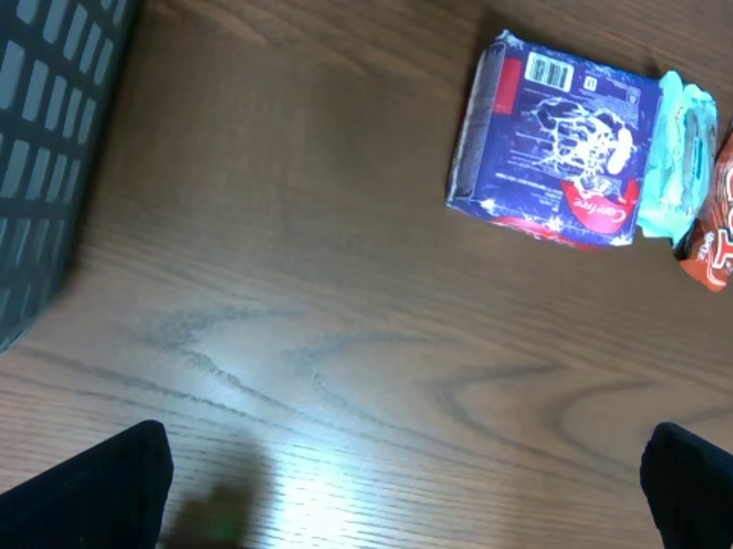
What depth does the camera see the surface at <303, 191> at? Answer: Its depth is about 366 mm.
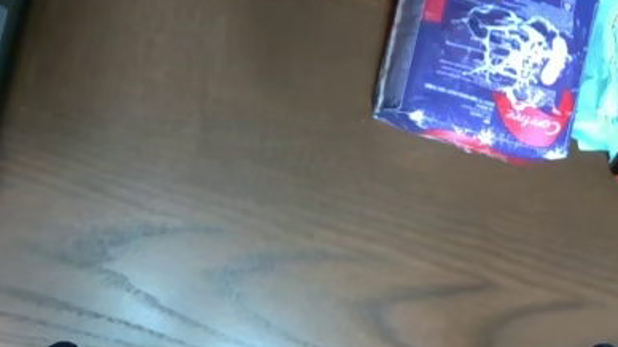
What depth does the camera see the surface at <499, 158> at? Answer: Its depth is about 396 mm.
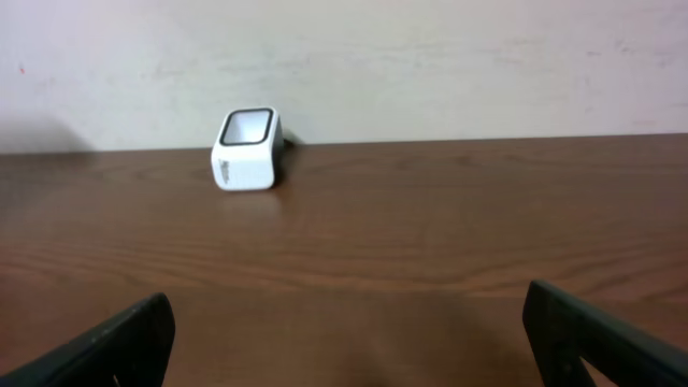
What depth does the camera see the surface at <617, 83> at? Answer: Its depth is about 509 mm.
